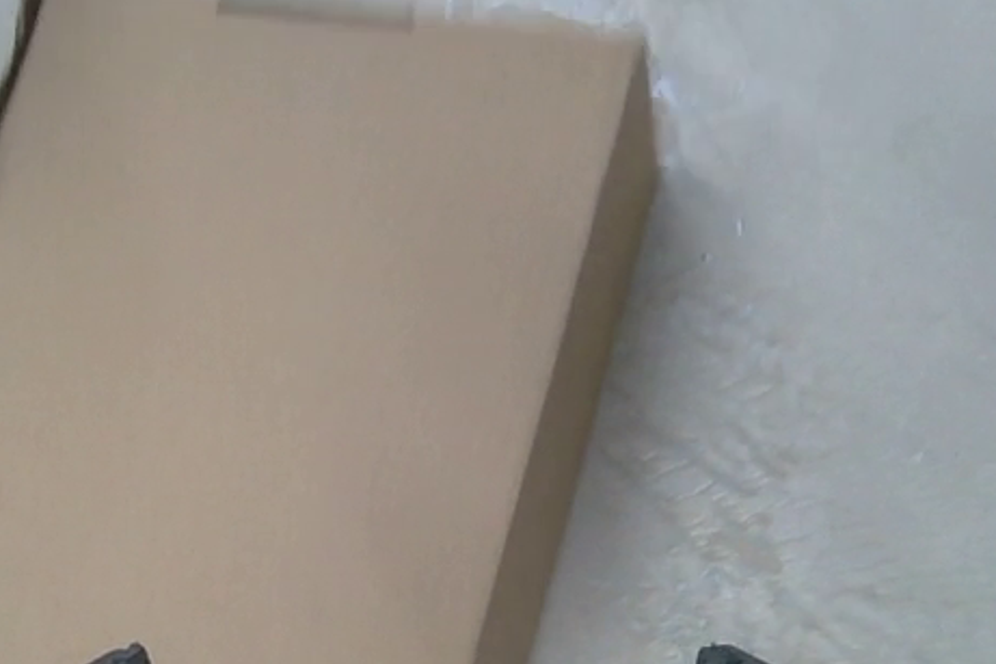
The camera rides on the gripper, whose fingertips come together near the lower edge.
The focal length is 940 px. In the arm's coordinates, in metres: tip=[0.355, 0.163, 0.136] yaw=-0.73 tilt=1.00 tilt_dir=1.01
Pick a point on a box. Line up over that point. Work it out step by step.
Box: pixel (225, 459)
Spot straight below the gripper: (527, 635)
Gap right in the image ≈ -0.070 m
Gap up in the image ≈ 0.044 m
Image right, in the arm's axes = (cos(yaw), sin(yaw)) = (cos(-0.73), sin(-0.73)) = (0.745, -0.667)
Image up, in the arm's axes = (-sin(yaw), cos(yaw)) = (0.667, 0.745)
Move = gap right × image right + gap up × image up = -0.070 × (0.745, -0.667) + 0.044 × (0.667, 0.745) = (-0.023, 0.079) m
Target = tip + move = (0.355, 0.163) + (-0.023, 0.079) = (0.332, 0.242) m
Length of the move = √((-0.023)² + 0.079²) = 0.082 m
Lined up before the move (within 0.02 m)? 0.082 ≥ 0.02, so no
